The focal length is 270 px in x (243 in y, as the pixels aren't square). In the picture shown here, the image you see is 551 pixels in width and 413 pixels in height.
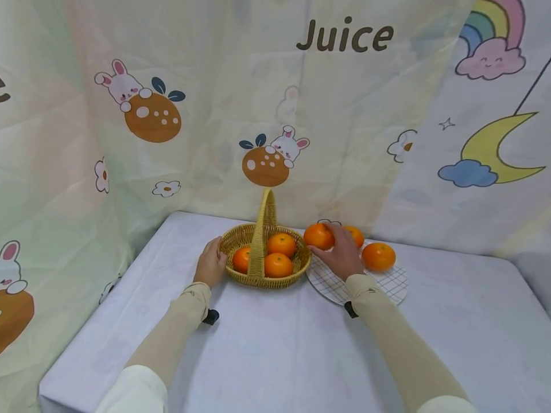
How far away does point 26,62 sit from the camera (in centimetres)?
32.7

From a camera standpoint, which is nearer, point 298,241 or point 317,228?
point 317,228

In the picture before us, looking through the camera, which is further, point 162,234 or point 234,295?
point 162,234

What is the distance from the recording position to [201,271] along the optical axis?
59.4 cm

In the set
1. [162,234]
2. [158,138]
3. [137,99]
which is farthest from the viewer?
[162,234]

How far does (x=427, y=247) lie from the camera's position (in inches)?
33.56

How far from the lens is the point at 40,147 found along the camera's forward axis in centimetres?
37.1

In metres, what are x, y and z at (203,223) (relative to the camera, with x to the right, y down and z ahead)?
(-0.234, 0.061, 0.844)

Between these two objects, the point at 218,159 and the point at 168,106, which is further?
the point at 218,159

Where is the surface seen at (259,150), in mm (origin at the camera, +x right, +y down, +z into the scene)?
(-42, -162, 701)

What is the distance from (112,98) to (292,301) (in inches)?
26.64

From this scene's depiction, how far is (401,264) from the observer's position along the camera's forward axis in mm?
767

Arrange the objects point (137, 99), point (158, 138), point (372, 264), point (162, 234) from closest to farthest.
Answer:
point (137, 99) → point (158, 138) → point (372, 264) → point (162, 234)

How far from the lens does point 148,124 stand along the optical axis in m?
0.618

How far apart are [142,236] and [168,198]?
155 mm

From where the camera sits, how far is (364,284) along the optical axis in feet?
1.730

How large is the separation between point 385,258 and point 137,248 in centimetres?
70.4

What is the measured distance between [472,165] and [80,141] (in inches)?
32.15

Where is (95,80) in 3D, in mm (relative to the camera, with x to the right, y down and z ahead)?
(-378, -296, 518)

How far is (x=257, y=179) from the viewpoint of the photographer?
764 mm

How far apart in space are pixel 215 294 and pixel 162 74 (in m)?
0.584

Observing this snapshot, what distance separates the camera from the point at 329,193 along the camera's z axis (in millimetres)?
754

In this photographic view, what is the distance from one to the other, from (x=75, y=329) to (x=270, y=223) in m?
0.537
